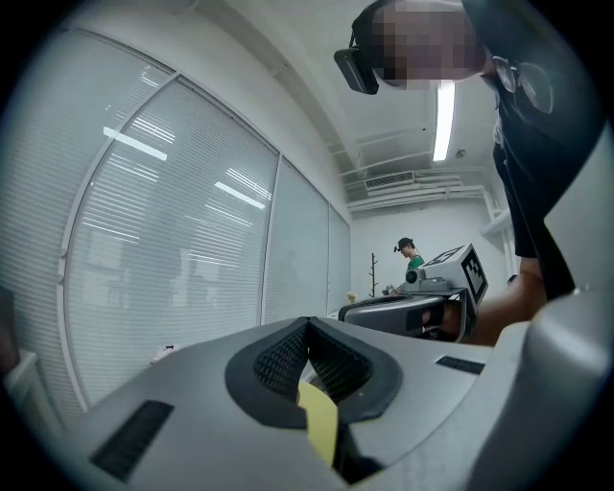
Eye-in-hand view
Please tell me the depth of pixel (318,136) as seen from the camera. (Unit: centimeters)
211.1 centimeters from the camera.
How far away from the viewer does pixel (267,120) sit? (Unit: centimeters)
The camera is 112.4 centimeters from pixel (267,120).
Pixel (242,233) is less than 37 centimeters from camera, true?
No
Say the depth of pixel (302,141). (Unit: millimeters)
Close to 1663 millimeters.
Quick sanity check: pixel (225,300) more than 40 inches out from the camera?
No
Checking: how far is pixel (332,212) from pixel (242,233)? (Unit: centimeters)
Around 162.7 centimeters.
